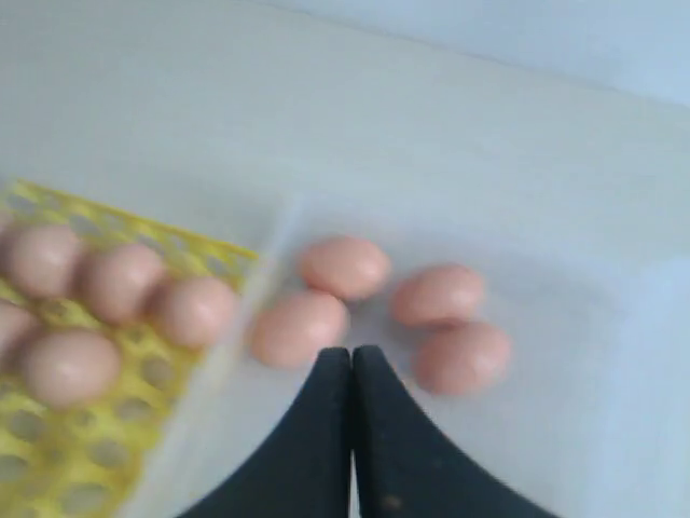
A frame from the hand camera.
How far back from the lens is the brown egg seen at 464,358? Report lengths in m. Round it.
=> Around 0.30 m.
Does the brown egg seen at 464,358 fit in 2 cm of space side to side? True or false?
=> False.
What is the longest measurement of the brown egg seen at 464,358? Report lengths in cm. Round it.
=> It's 6 cm long.
